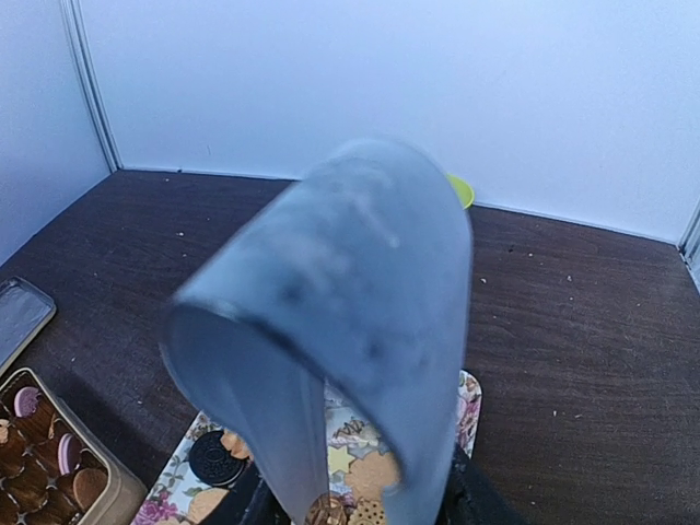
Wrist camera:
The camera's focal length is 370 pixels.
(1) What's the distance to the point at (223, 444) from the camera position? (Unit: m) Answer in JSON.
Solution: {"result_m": 0.25}
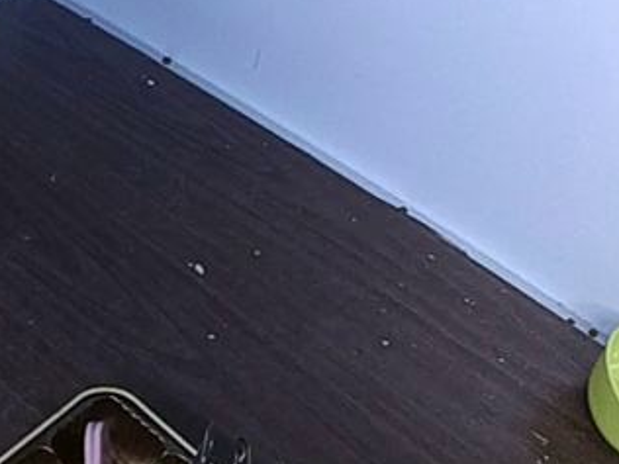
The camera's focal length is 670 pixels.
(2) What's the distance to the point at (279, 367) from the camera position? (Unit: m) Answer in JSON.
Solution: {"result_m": 0.41}
